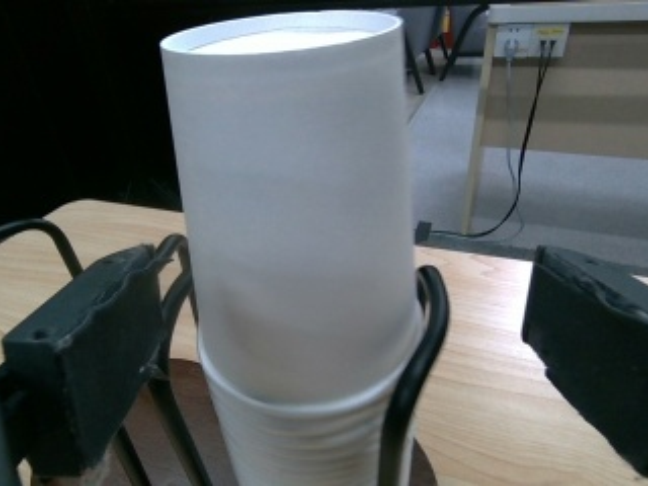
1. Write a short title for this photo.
White Cups Between Gripper Jaws
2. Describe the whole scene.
A stack of white cups stands in a black wire holder on a light wooden table, with dark gripper jaws on either side. Behind it are a grey floor, some chair legs and a piece of furniture with plugs and cables attached.
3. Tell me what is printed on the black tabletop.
The tabletop isn't black; it's a light wood colour, and no printing is visible on it.
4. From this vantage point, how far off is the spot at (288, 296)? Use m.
0.091m
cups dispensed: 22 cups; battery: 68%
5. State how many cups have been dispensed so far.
22 cups
